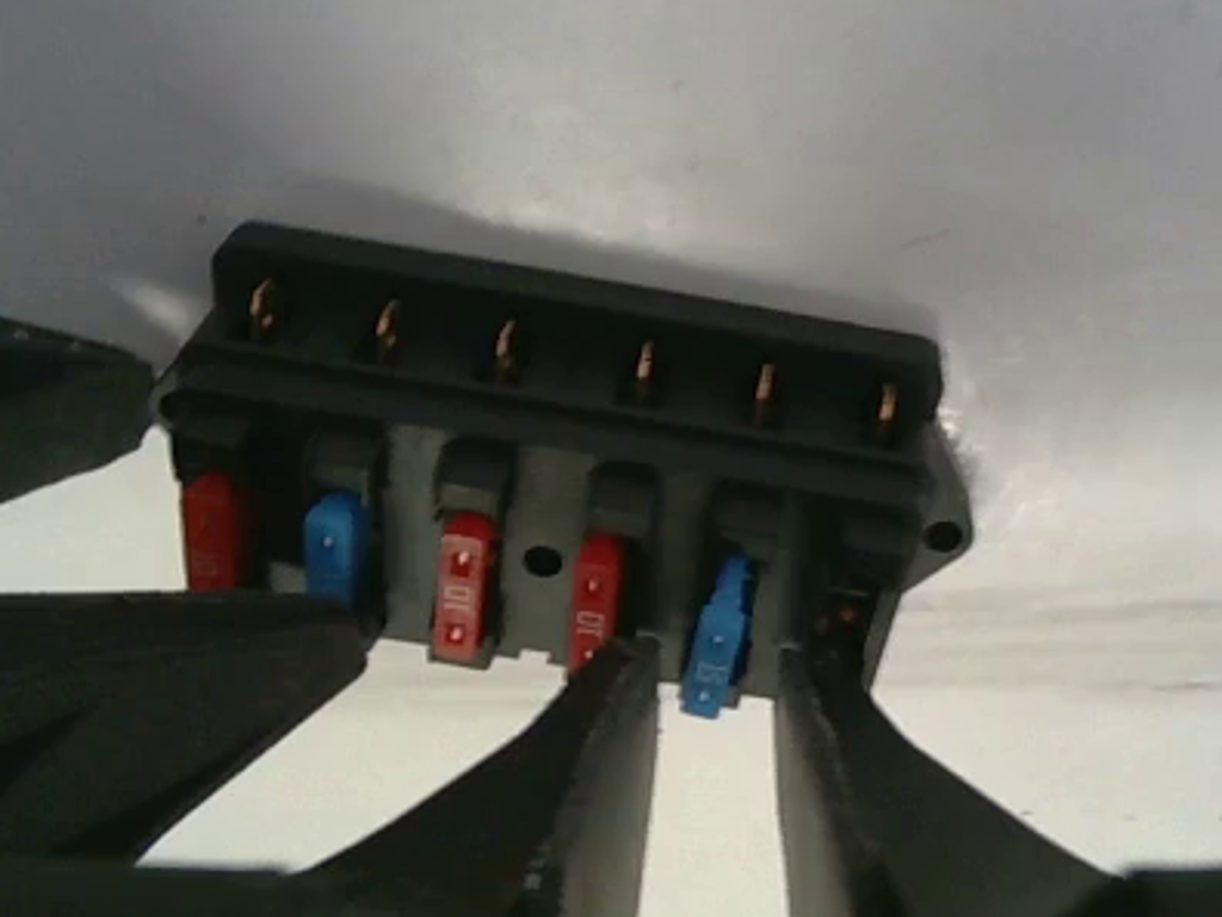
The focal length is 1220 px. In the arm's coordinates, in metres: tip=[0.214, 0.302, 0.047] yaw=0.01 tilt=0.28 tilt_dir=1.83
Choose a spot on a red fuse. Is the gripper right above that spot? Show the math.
Red fuse: pixel (464, 535)
Spot straight below the gripper: (691, 667)
Error right in the image ≈ -0.025 m
Error up in the image ≈ 0.018 m
Image right, in the arm's axes = (cos(yaw), sin(yaw)) = (cos(0.01), sin(0.01)) = (1.000, 0.010)
Image up, in the arm's axes = (-sin(yaw), cos(yaw)) = (-0.010, 1.000)
Move = error right × image right + error up × image up = -0.025 × (1.000, 0.010) + 0.018 × (-0.010, 1.000) = (-0.025, 0.018) m
Target = tip + move = (0.214, 0.302) + (-0.025, 0.018) = (0.189, 0.320) m
Distance to move = √((-0.025)² + 0.018²) = 0.031 m
Lined up (within 0.02 m)? 0.031 ≥ 0.02, so no
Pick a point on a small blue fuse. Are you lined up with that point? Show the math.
Small blue fuse: pixel (717, 659)
Spot straight below the gripper: (691, 667)
Error right in the image ≈ 0.004 m
Error up in the image ≈ 0.003 m
Image right, in the arm's axes = (cos(yaw), sin(yaw)) = (cos(0.01), sin(0.01)) = (1.000, 0.010)
Image up, in the arm's axes = (-sin(yaw), cos(yaw)) = (-0.010, 1.000)
Move = error right × image right + error up × image up = 0.004 × (1.000, 0.010) + 0.003 × (-0.010, 1.000) = (0.004, 0.003) m
Target = tip + move = (0.214, 0.302) + (0.004, 0.003) = (0.218, 0.305) m
Distance to move = √(0.004² + 0.003²) = 0.005 m
Lined up (within 0.02 m)? 0.005 < 0.02, so yes
